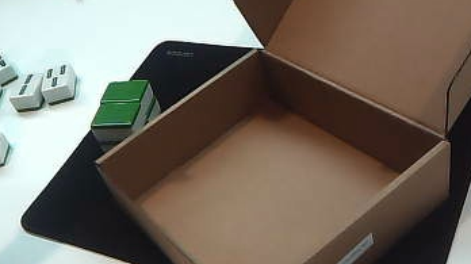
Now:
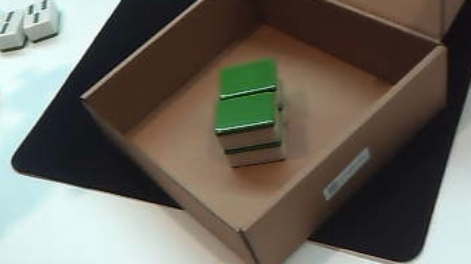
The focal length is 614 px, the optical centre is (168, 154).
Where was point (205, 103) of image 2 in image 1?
[214, 176]
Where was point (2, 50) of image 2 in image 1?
[19, 110]
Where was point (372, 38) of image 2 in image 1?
[379, 127]
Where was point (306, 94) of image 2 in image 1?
[313, 174]
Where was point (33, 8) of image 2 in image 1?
[52, 72]
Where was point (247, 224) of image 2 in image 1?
out of view
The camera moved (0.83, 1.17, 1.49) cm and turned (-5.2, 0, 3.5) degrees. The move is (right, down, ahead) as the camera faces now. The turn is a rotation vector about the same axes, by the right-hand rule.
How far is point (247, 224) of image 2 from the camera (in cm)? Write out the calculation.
In image 1: out of view, so can't triangulate
Depth by eye: about 36.7 cm
